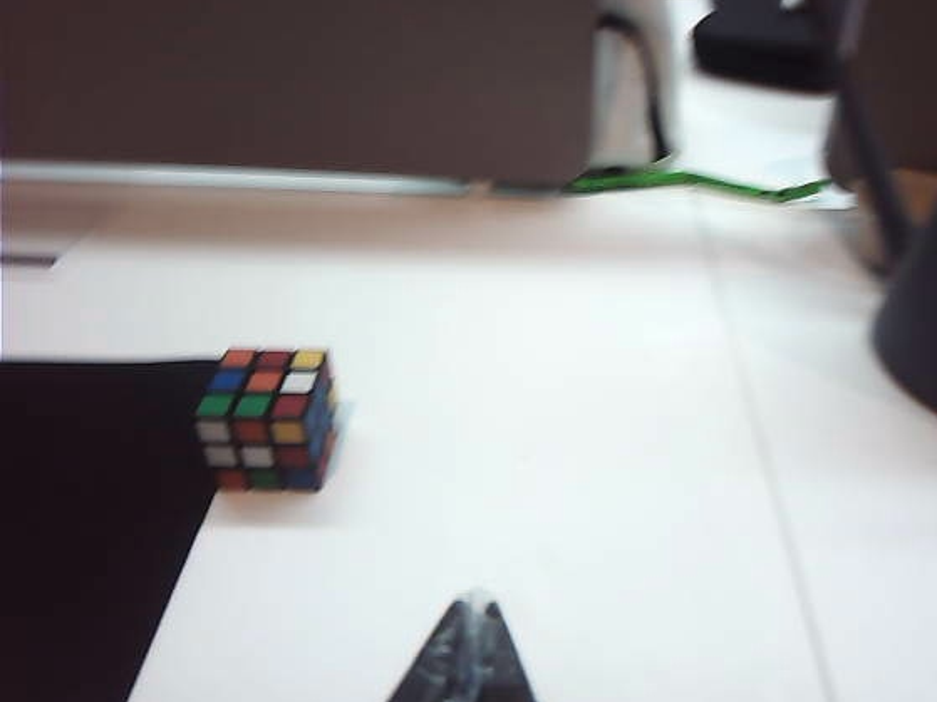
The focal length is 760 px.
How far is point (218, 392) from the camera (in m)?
0.405
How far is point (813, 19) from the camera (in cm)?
56.7
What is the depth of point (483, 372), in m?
0.509
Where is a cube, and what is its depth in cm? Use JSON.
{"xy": [265, 407], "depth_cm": 39.7}
